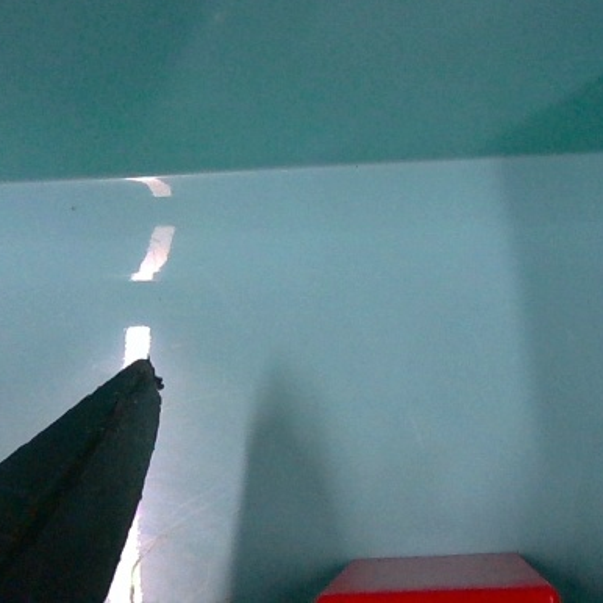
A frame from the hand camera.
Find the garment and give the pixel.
Not visible

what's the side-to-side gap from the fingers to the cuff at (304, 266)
Not visible

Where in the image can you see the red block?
(435, 575)

